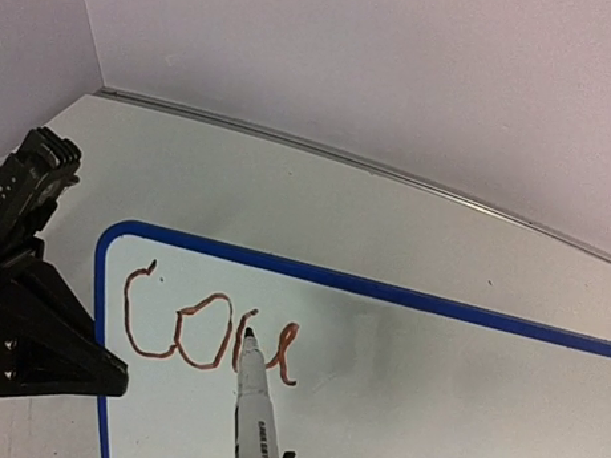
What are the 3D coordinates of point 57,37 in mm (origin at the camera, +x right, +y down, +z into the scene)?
(-377, -307, 600)

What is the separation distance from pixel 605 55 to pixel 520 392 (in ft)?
1.214

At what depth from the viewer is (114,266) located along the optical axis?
199 millimetres

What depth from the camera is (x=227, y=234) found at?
472 mm

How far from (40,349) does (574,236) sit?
0.569m

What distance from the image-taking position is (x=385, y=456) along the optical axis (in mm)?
194

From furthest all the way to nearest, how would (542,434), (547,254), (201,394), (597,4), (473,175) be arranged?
1. (473,175)
2. (547,254)
3. (597,4)
4. (201,394)
5. (542,434)

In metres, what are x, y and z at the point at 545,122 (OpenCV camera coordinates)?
(0.262, -0.117, 0.446)

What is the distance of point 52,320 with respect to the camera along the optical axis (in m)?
0.199

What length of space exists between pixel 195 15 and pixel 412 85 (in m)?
0.298

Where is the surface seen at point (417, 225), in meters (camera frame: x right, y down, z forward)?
(0.123, -0.005, 0.493)

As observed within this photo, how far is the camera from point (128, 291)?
0.201 m

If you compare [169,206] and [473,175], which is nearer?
[169,206]

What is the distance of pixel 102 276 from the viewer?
0.662 ft

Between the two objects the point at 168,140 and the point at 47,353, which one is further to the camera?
the point at 168,140

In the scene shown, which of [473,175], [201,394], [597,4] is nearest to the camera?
[201,394]

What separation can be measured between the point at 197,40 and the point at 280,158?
21.0 centimetres

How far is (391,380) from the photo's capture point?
0.604ft

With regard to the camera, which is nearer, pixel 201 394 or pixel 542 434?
pixel 542 434

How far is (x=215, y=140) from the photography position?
1.932 feet

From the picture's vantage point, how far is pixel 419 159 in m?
0.559

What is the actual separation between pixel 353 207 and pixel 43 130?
36.7 cm

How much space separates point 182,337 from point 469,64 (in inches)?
16.05
